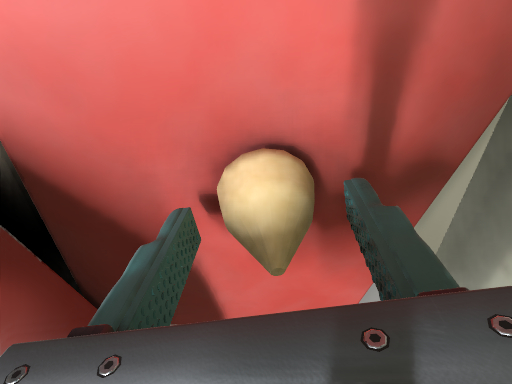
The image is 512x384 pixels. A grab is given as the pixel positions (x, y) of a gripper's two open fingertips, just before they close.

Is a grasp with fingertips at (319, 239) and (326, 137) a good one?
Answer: No

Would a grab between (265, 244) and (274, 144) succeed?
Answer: Yes

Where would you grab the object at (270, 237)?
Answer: [[177, 217], [357, 204]]

